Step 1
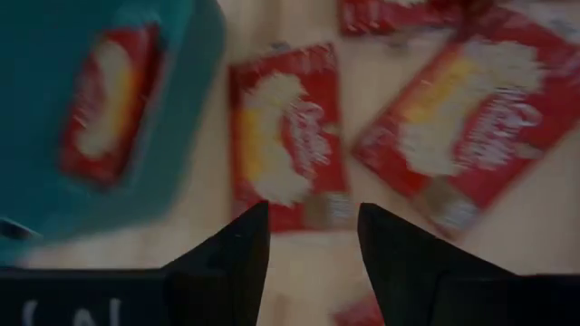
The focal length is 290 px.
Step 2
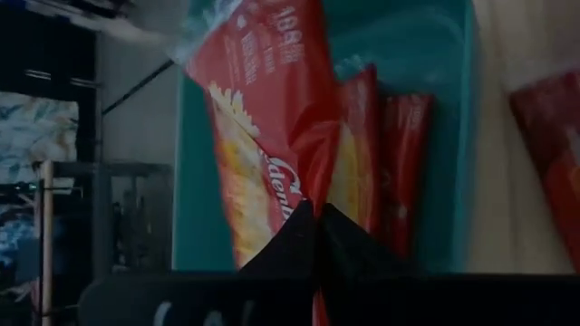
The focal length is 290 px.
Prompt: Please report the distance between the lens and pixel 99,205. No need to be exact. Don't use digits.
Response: Two hundred fifteen centimetres

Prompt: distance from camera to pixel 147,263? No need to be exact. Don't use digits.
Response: Two hundred fifty centimetres

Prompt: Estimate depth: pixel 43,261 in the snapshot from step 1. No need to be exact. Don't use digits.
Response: Thirty-one centimetres

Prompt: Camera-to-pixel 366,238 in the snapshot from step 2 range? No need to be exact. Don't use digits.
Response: Seven centimetres

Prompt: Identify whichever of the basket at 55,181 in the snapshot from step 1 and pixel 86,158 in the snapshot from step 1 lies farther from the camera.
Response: The basket at 55,181 in the snapshot from step 1

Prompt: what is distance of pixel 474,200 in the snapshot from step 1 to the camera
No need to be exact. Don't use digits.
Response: Twenty centimetres

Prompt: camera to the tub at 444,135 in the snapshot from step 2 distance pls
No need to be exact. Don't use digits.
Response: Nineteen centimetres

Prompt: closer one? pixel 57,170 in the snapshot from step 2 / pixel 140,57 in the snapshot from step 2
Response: Pixel 57,170 in the snapshot from step 2

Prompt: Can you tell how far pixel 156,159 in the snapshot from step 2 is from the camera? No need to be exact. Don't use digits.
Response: Two hundred fifty-four centimetres

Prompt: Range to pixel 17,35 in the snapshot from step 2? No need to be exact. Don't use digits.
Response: Three hundred forty-three centimetres

